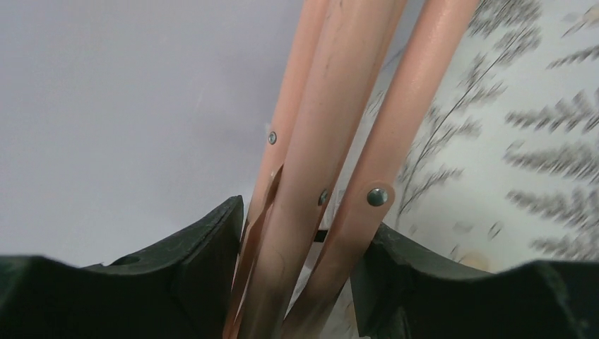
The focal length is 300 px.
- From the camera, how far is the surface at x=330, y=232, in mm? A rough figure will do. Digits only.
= 98
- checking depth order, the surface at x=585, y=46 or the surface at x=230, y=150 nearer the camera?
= surface at x=585, y=46
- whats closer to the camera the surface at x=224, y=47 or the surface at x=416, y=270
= surface at x=416, y=270
